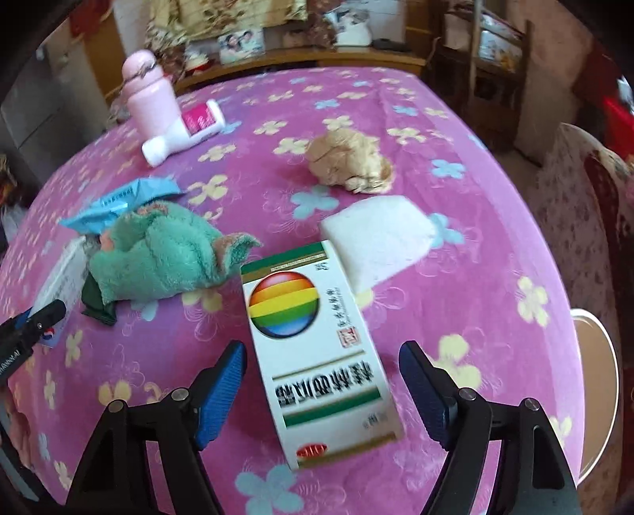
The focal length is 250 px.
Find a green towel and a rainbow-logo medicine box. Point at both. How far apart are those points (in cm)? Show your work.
Green towel: at (159, 258), depth ≈ 11.4 cm
Rainbow-logo medicine box: at (313, 349), depth ≈ 10.0 cm
Difference across the image ≈ 9.6 cm
Depth difference = 11.4 - 10.0 = 1.4 cm
Straight-line distance = √(difference across the image² + depth difference²) = √(9.6² + 1.4²) = 9.7 cm
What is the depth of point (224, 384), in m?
0.086
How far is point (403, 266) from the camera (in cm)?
13.8
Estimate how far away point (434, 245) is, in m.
0.157
